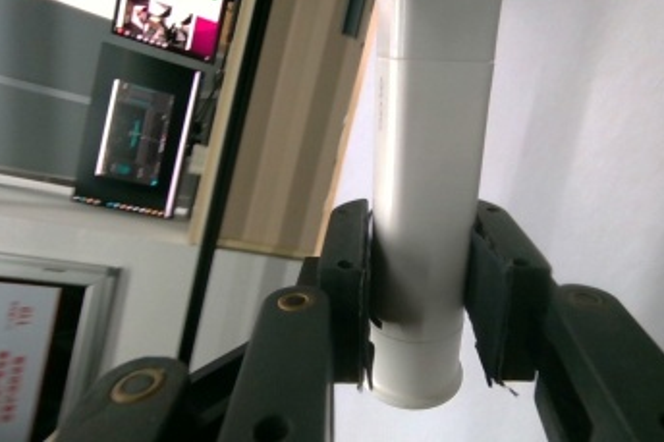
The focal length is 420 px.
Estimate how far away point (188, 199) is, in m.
1.785
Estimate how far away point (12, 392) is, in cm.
127.9
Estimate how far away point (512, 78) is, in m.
0.216
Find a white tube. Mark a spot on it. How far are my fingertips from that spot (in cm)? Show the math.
Where the fingertips would meet: at (407, 238), depth: about 11.4 cm
White tube: at (437, 22), depth: about 7.3 cm
Ahead = object depth - fingertip depth = 7.3 - 11.4 = -4.1 cm
Right of the fingertips: about 0.2 cm
Down from the fingertips: about -4.0 cm
Total distance = sqrt(ahead^2 + right^2 + down^2) = sqrt((-4.1)^2 + 0.2^2 + (-4.0)^2) = 5.7 cm
